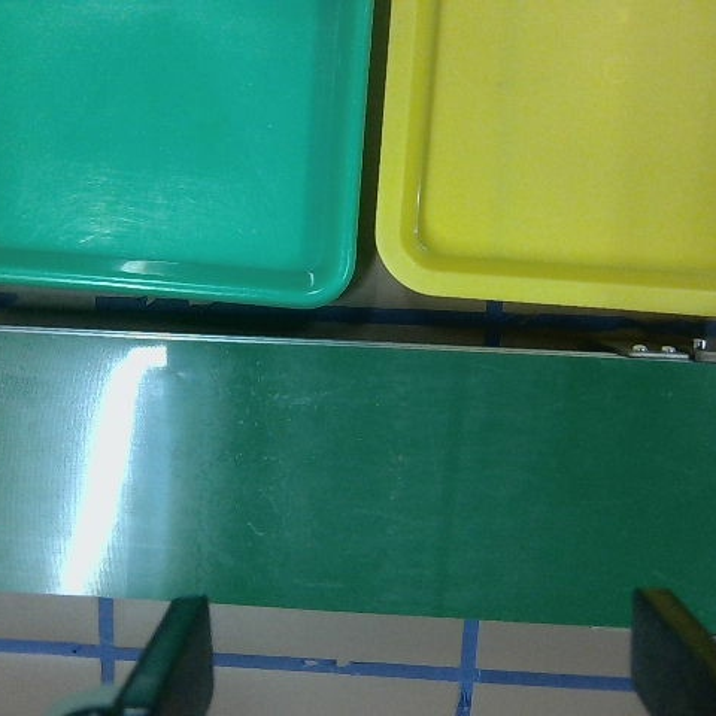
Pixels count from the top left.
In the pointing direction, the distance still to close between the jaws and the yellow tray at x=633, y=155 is 264 millimetres.
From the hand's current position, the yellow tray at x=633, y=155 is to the right.
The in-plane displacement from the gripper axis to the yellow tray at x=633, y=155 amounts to 144 millimetres right and 148 millimetres up.
